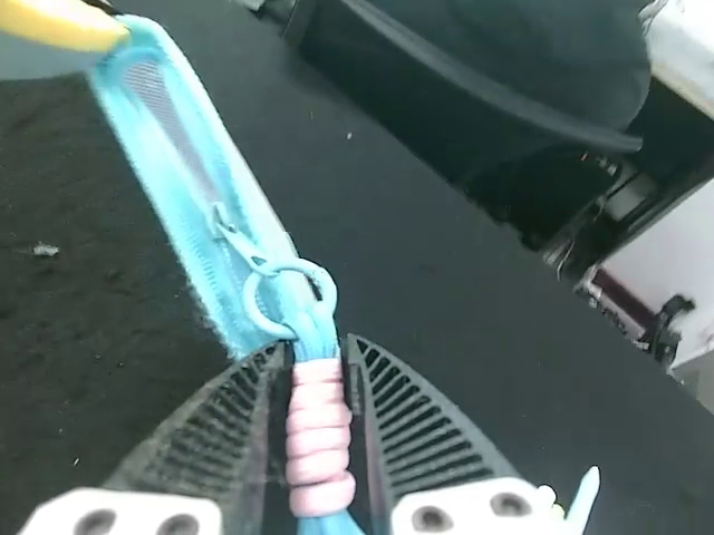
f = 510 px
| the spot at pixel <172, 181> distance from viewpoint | 164 millimetres |
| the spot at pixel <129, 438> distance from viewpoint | 260 millimetres |
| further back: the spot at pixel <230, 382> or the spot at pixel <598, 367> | The spot at pixel <598, 367> |
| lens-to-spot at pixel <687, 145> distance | 1110 millimetres |
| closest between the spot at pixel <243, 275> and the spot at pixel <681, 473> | The spot at pixel <243, 275> |
